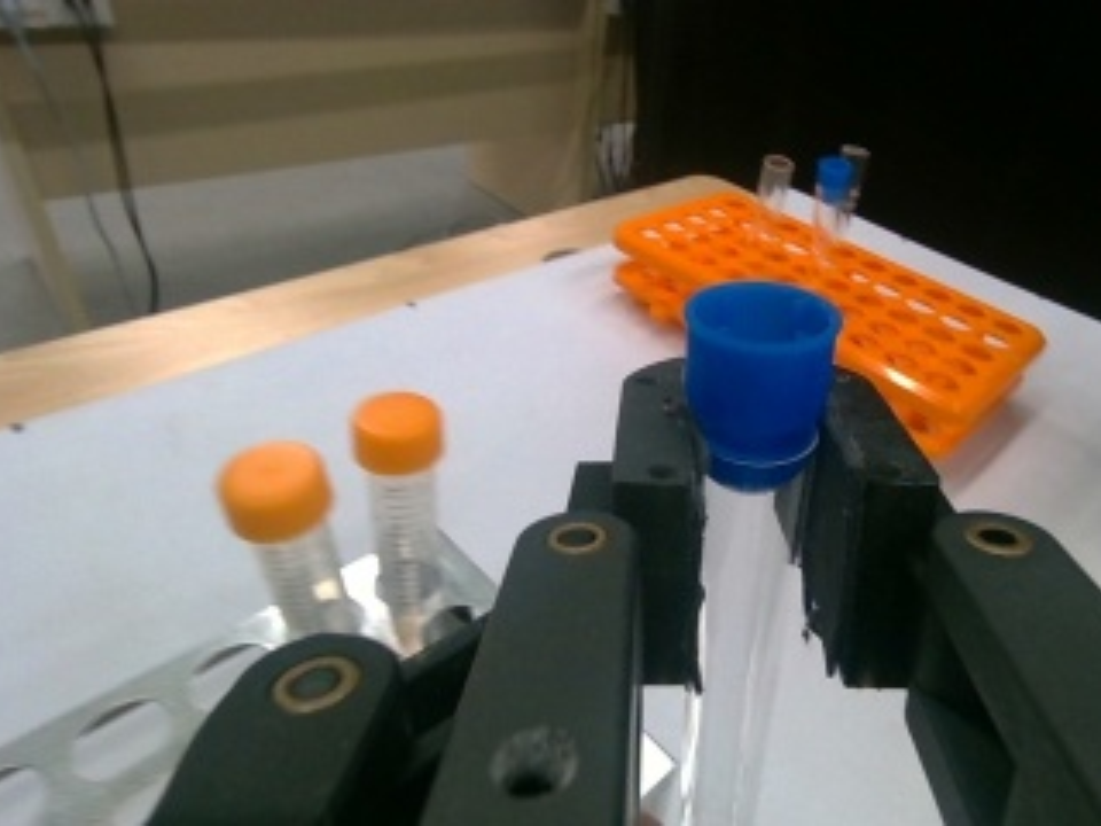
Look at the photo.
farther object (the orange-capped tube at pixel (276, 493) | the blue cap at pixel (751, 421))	orange-capped tube
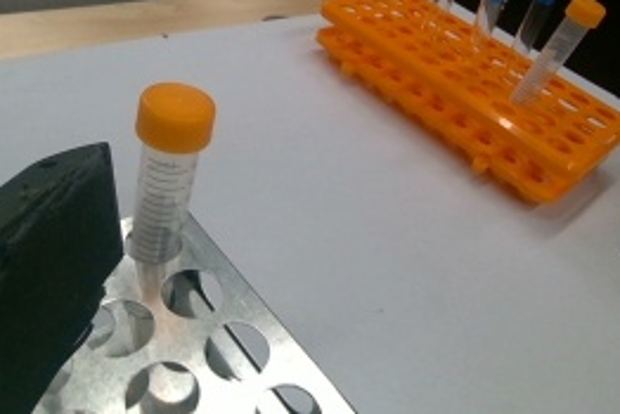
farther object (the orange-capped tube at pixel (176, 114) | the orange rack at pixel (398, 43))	orange rack
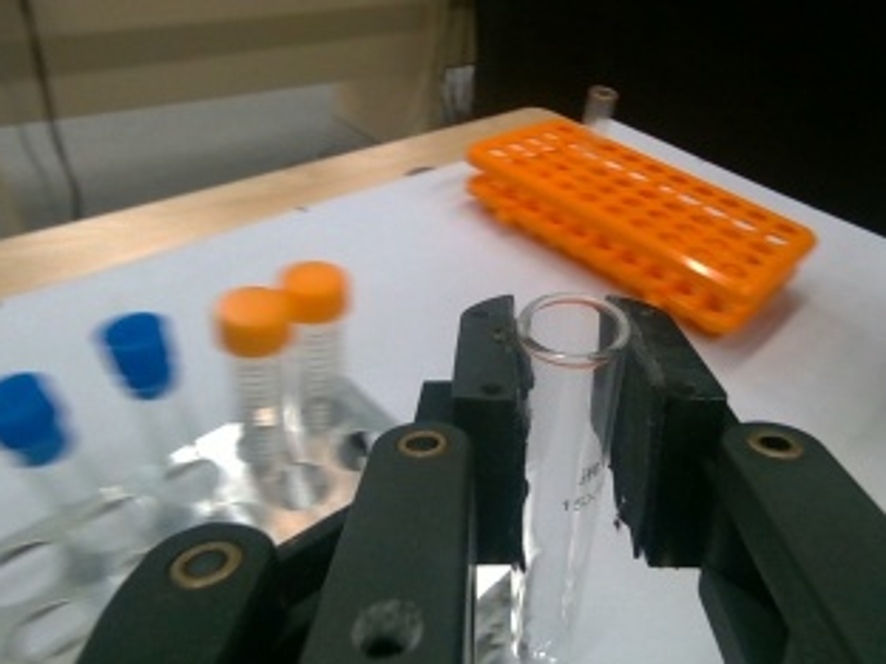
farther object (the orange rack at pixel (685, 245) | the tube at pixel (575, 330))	orange rack
